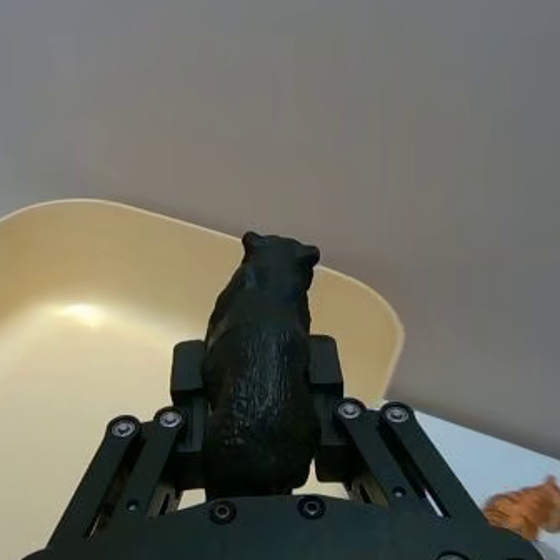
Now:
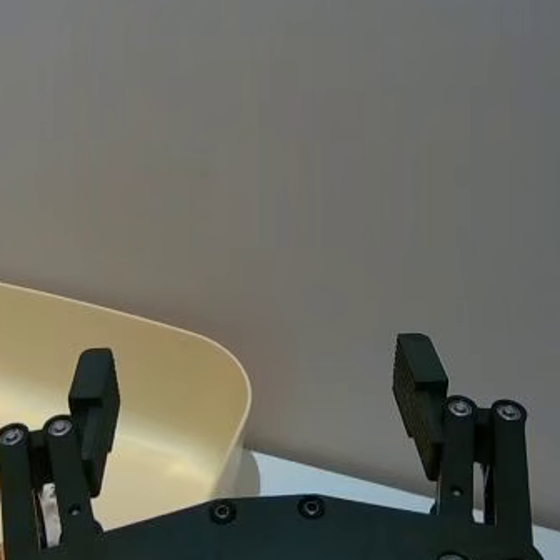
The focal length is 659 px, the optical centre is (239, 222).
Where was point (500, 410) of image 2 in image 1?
on the gripper
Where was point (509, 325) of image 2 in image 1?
out of view
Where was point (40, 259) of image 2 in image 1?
[187, 191]
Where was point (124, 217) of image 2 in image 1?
[279, 152]
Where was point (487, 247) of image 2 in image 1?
out of view
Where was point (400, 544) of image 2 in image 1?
on the gripper
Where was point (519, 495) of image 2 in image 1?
on the gripper
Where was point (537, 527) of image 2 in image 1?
out of view
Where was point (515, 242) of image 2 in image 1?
out of view
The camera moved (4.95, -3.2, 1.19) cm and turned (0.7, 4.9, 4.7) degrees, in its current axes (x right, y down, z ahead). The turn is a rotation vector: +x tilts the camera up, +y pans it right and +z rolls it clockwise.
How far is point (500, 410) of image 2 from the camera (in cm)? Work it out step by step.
Same point in image 1: it moves with the camera, so can't triangulate
Depth by eye: about 14.8 cm
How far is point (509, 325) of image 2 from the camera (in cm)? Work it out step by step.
Same point in image 1: out of view, so can't triangulate
Depth by eye: about 31.9 cm
